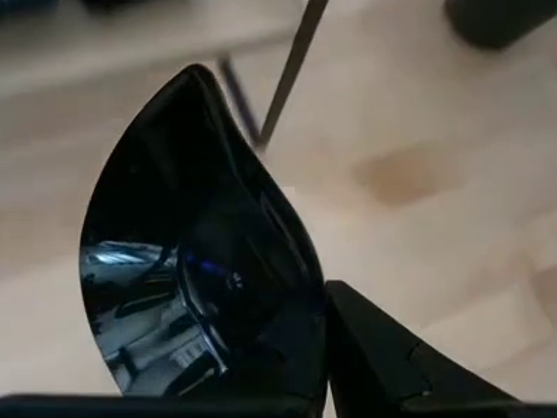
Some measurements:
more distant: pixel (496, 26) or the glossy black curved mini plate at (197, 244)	pixel (496, 26)
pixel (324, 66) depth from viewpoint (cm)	41.6
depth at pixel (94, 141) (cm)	34.5
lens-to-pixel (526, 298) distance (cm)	38.8
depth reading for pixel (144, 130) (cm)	11.4
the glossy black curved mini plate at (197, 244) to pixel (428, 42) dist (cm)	41.4
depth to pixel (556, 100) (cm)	46.6
